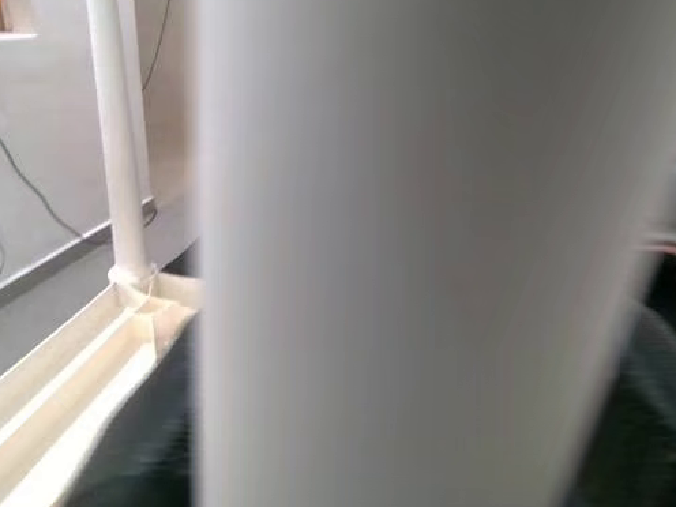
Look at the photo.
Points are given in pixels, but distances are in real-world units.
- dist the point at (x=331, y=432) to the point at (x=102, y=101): 58 cm
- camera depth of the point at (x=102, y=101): 57 cm
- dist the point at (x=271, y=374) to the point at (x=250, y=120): 3 cm
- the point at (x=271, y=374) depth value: 7 cm
